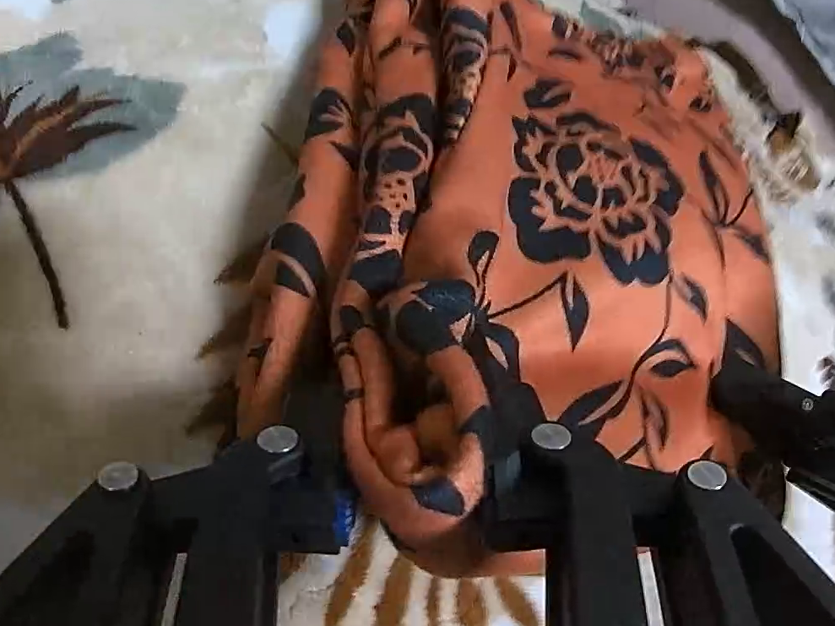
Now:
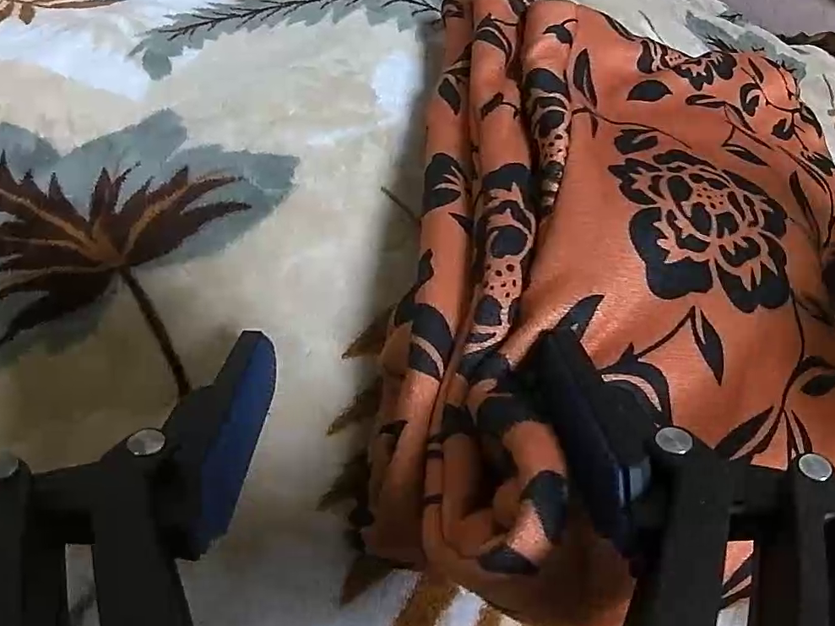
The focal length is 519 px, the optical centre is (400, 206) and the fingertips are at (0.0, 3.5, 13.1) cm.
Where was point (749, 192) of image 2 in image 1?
[649, 165]
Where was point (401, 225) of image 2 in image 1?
[278, 161]
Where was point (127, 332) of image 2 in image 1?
[8, 245]
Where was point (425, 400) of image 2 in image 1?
[293, 316]
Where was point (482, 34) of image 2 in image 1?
out of view
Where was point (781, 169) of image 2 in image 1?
[690, 146]
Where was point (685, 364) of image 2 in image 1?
[543, 328]
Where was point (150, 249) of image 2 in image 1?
[35, 163]
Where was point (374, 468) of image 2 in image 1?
[242, 392]
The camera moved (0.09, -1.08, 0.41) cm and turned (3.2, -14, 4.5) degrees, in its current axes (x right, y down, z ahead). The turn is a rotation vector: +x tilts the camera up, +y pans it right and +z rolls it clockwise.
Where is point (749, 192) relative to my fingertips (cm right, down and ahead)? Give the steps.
In image 1: (649, 165)
Lens distortion: too large to triangulate
Depth ≈ 16.0 cm
Right of the camera ≈ 12.8 cm
Down from the camera ≈ -0.5 cm
Offset = (right, down, depth) - fingertips = (12.8, -0.5, 16.0) - (0.0, 3.5, 13.1) = (12.8, -4.0, 2.9) cm
Between the fingers? no
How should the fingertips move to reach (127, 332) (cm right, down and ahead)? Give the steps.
In image 1: (8, 245)
Lens distortion: too large to triangulate
Depth ≈ 12.5 cm
Right of the camera ≈ -7.5 cm
Down from the camera ≈ 3.4 cm
Offset = (right, down, depth) - fingertips = (-7.5, 3.4, 12.5) - (0.0, 3.5, 13.1) = (-7.5, -0.1, -0.6) cm
Between the fingers? no
